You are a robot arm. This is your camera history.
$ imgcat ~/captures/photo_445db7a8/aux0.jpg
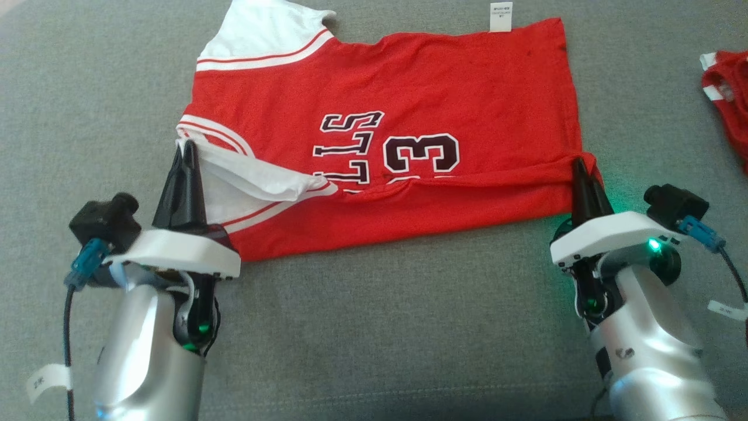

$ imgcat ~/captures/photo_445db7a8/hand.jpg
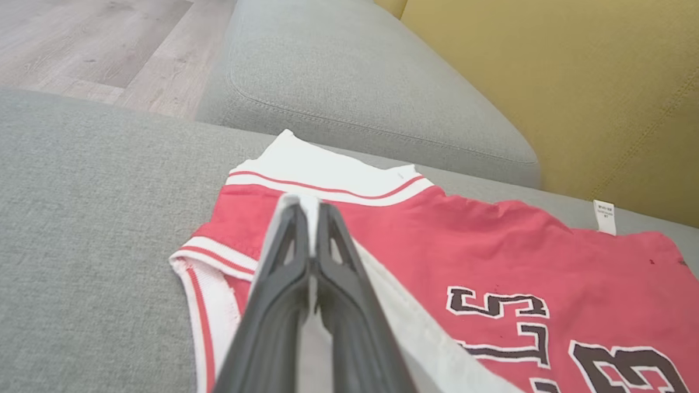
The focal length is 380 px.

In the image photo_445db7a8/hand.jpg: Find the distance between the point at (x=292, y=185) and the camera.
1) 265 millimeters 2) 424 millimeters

1

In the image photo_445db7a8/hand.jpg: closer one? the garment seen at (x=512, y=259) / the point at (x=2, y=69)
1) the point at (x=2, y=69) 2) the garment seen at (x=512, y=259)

2

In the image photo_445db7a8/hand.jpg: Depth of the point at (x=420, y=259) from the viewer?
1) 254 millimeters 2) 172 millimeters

1

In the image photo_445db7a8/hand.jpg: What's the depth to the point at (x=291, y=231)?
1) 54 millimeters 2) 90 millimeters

2

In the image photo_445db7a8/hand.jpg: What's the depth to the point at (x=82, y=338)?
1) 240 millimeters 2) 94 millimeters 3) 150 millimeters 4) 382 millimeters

3

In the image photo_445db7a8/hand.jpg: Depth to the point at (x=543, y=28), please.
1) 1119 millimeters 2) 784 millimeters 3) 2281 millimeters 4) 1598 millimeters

2

